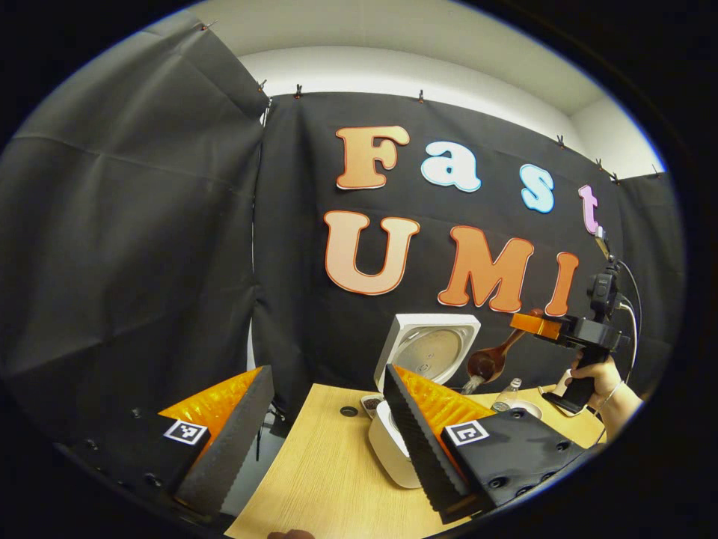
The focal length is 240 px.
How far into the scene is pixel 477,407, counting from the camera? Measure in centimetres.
8.5 cm

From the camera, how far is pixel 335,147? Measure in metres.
0.820 m

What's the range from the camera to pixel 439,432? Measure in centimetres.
7.2 cm

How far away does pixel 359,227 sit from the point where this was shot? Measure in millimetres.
827 mm

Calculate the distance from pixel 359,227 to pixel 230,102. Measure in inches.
27.9 in

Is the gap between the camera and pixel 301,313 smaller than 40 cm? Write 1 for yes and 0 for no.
0

